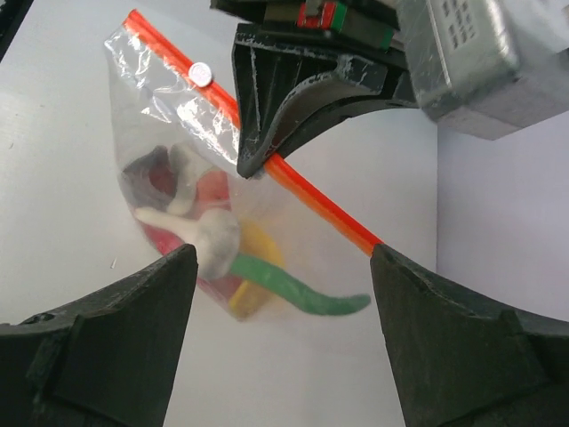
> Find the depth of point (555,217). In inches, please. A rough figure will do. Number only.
19
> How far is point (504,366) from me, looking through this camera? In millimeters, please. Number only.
60
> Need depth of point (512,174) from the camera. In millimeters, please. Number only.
570
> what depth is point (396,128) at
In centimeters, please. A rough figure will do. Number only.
68
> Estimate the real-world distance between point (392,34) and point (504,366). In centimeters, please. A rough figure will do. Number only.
11
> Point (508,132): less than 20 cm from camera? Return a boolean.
True
